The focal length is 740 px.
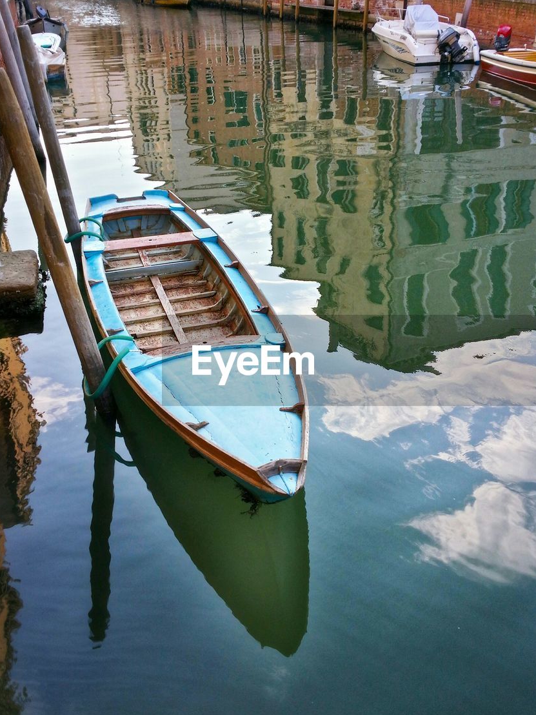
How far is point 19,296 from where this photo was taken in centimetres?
453

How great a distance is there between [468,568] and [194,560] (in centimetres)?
131

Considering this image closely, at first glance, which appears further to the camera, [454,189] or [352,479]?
[454,189]

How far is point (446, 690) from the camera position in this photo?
291 centimetres

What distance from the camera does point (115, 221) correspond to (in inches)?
275

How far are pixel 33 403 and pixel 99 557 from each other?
1638 mm

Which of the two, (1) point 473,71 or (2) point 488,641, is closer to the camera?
(2) point 488,641

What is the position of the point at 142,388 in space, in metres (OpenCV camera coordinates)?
(-0.72, 0.17, 4.17)

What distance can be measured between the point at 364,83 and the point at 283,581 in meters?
13.0

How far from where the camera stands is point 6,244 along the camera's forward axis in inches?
309

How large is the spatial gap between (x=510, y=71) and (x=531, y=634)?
1276 cm

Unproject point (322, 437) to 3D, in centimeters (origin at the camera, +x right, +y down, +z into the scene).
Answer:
(33, 48, 445)

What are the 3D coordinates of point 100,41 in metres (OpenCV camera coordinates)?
(-5.18, -9.75, 22.68)

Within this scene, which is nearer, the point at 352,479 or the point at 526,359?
the point at 352,479

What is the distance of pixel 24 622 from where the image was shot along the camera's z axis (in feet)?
10.6

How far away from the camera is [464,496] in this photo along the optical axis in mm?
3915

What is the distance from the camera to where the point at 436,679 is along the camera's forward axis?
2955 millimetres

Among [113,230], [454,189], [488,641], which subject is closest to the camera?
[488,641]

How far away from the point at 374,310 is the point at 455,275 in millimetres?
966

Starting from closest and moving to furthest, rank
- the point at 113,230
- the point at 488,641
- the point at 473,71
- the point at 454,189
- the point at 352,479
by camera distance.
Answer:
the point at 488,641 < the point at 352,479 < the point at 113,230 < the point at 454,189 < the point at 473,71

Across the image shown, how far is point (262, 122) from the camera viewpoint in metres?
12.2

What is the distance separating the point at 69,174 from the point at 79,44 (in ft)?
47.1

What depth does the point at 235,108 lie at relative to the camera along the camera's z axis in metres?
13.3
